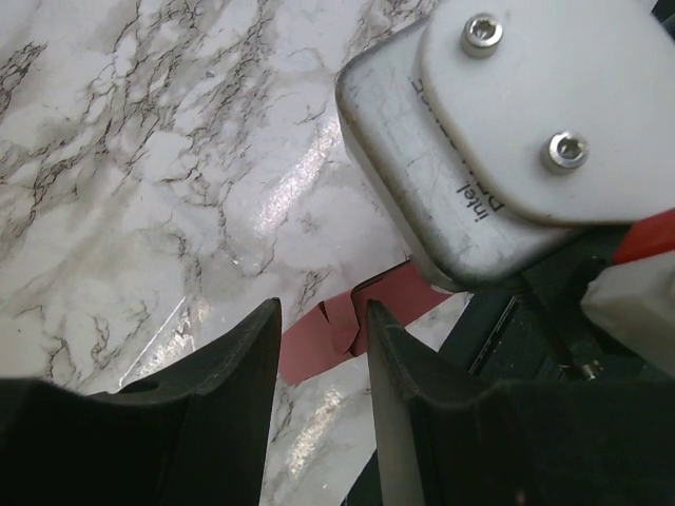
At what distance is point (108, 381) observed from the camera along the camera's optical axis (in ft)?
0.910

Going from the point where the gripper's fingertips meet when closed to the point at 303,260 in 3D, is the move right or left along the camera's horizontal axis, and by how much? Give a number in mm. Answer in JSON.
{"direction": "left", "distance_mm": 22}

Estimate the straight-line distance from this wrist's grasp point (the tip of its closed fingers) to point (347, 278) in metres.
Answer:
0.169

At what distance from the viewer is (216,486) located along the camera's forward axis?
0.074 metres

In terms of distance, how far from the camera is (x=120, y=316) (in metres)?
0.285

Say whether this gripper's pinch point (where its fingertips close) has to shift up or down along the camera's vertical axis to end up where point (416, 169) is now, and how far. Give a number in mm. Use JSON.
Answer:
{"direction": "up", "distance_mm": 32}

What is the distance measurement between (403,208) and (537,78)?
2.5cm

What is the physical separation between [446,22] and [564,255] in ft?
0.120

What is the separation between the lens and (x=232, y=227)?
1.010 feet

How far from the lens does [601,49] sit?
5.4 centimetres

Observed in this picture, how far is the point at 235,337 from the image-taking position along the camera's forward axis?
10.4 cm

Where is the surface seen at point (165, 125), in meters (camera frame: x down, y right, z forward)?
(-0.100, -0.132, 0.309)

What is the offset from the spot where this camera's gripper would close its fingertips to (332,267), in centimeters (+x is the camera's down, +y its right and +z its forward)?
(-1.2, 0.1, 16.8)

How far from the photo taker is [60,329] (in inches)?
10.89

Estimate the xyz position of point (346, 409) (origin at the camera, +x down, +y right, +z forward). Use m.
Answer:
(0.112, 0.005, 0.304)

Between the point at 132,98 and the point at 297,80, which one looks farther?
the point at 297,80

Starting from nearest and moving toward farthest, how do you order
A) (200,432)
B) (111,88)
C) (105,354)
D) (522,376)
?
(200,432) < (105,354) < (111,88) < (522,376)

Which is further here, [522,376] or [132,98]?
[522,376]

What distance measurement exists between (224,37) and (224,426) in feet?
1.097

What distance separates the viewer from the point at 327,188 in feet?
1.069

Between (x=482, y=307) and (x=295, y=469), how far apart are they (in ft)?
0.629

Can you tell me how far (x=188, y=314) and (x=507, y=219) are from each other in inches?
10.78

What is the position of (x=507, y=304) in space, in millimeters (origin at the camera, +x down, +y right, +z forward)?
(39, 141, 347)

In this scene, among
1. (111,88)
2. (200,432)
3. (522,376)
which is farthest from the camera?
(522,376)

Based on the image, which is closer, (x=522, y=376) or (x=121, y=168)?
(x=121, y=168)

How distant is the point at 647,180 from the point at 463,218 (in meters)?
0.023

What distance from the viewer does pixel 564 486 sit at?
2.8 centimetres
